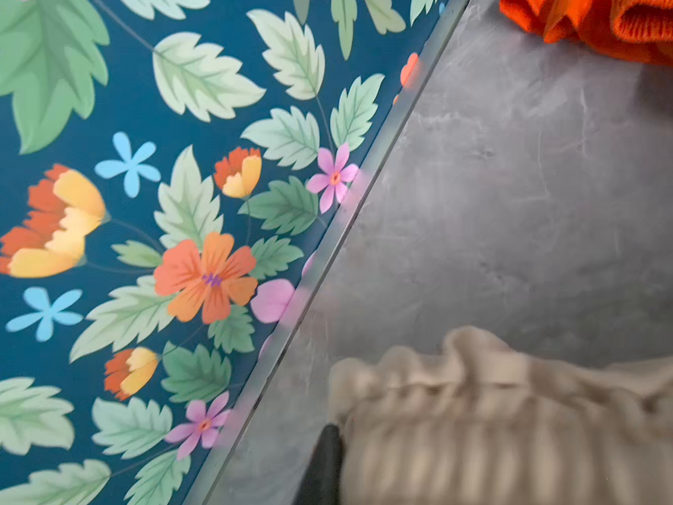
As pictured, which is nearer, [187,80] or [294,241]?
[187,80]

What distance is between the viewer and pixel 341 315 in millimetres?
284

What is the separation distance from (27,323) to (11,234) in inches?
2.05

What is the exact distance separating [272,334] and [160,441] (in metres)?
0.120

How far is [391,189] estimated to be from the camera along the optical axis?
29.4 cm

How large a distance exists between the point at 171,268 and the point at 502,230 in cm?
23.6

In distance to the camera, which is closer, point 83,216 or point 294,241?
point 83,216

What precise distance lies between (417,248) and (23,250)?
241 mm

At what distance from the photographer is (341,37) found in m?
0.276

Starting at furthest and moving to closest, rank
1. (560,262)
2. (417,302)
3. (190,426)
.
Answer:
(190,426) → (417,302) → (560,262)

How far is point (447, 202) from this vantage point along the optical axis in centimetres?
26.0

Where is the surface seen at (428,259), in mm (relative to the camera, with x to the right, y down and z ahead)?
(70, 5, 255)

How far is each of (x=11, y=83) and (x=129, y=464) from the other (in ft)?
0.866

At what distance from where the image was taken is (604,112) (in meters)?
0.214

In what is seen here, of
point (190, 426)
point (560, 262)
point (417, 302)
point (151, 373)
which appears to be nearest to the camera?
point (560, 262)

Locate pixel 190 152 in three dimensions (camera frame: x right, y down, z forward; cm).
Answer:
(-9.6, -6.2, 23.4)

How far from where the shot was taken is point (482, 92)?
0.270 meters

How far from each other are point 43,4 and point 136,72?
0.138 ft

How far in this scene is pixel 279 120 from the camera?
0.267 m

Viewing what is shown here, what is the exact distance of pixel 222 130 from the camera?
24.3 cm

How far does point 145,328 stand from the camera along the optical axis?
0.850 feet

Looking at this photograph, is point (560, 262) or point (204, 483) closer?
point (560, 262)

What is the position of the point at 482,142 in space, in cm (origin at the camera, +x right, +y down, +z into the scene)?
(11.5, -8.1, 25.7)
